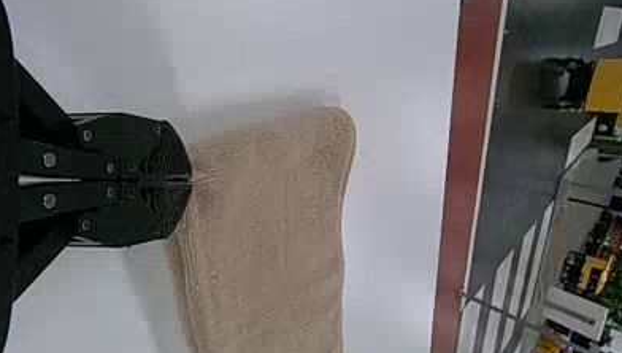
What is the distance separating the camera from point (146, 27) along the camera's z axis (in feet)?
0.690

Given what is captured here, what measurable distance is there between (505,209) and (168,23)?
421.2cm

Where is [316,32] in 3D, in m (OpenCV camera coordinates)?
(0.005, -0.127, 0.305)

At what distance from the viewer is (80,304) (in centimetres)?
22.1

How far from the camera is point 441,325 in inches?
126.83

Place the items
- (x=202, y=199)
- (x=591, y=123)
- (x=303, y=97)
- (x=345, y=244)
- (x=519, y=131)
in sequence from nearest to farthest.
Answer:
(x=202, y=199) < (x=303, y=97) < (x=345, y=244) < (x=519, y=131) < (x=591, y=123)

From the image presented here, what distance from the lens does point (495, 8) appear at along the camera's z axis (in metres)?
2.518

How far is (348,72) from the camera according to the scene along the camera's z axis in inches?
13.56

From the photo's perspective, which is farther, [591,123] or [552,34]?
[591,123]

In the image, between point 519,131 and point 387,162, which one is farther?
point 519,131

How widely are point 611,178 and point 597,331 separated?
4.200m

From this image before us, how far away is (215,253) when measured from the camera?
27.1 centimetres

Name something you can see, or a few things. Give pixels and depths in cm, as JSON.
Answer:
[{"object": "towel", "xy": [276, 245], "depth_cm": 31.6}]

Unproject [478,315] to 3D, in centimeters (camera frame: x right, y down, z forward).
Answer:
(196.3, 163.3, 401.8)

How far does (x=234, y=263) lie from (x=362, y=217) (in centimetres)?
18.5

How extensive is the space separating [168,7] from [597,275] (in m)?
9.675

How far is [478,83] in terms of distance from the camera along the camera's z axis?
259.1 cm

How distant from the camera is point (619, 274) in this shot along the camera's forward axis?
824.2cm
